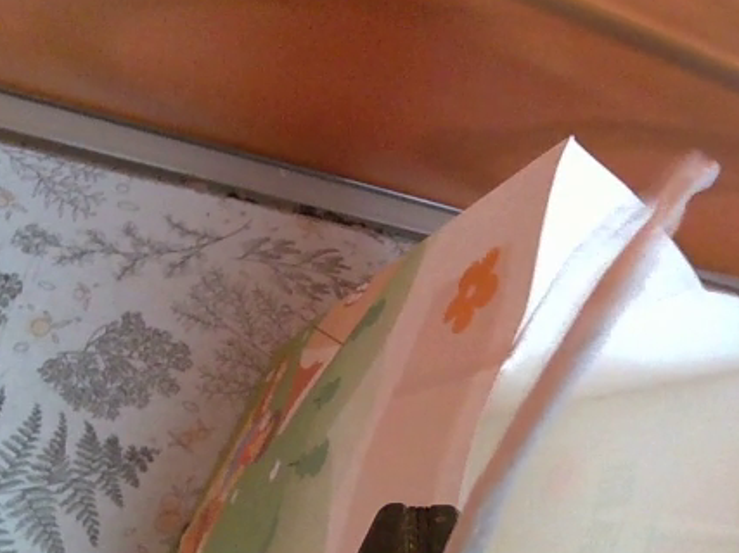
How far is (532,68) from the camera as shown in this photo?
36.7 centimetres

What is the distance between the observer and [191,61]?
376 millimetres

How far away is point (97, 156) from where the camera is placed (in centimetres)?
40.3

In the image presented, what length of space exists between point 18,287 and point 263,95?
16.9 centimetres

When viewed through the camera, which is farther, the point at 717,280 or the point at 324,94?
the point at 717,280

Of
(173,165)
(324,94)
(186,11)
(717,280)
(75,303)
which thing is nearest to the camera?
(186,11)

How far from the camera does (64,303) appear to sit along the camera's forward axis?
14.40 inches

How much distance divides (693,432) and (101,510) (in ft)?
0.922

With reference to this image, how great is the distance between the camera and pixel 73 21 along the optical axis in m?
0.353

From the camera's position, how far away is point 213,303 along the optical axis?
0.397 m

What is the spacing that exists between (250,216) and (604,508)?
28.1 centimetres

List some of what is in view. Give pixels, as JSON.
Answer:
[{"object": "bag", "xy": [367, 408]}]

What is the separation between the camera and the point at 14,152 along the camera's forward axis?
0.380 metres

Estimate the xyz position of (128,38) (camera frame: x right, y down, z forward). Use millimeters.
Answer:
(-125, -124, 362)

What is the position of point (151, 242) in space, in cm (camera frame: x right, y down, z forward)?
(-12.4, -1.9, 39.4)

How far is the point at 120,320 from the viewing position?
0.374m

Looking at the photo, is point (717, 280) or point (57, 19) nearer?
point (57, 19)

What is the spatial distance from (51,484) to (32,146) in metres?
0.187
